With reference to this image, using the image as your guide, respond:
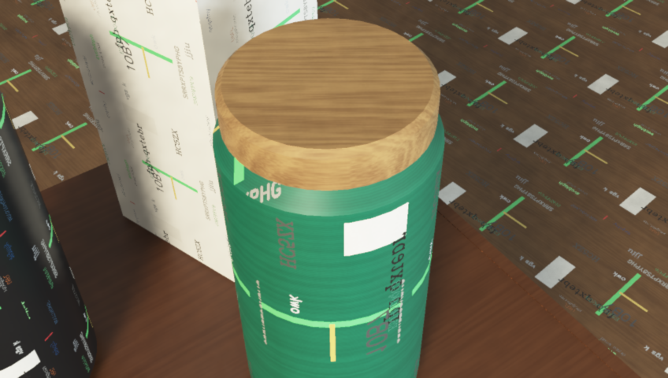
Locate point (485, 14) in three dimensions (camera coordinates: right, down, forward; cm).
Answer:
(26.0, -29.9, 136.0)

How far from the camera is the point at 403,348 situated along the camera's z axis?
10.92 inches

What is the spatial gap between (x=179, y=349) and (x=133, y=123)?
0.10m

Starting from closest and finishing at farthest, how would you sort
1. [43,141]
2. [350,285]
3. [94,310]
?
[350,285] < [94,310] < [43,141]

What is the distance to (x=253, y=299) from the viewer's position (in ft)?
0.84

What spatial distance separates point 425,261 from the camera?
10.07 inches

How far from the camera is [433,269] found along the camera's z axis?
359mm

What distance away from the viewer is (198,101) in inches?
11.17

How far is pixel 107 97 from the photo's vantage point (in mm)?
322

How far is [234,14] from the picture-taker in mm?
268

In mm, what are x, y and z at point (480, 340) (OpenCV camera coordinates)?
(61, 64, 332)

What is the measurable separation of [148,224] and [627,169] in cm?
86.7

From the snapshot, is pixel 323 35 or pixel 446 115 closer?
pixel 323 35

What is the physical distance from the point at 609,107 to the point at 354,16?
0.45 m

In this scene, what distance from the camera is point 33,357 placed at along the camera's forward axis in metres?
0.28

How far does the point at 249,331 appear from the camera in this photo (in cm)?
27.9

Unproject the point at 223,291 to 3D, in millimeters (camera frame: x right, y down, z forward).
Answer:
(-49, 46, 352)

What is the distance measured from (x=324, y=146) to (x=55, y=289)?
13.0cm

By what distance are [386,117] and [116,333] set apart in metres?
0.18

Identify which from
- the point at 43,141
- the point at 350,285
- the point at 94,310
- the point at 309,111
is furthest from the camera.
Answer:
the point at 43,141

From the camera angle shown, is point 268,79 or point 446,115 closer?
point 268,79

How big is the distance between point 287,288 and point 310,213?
0.119 ft
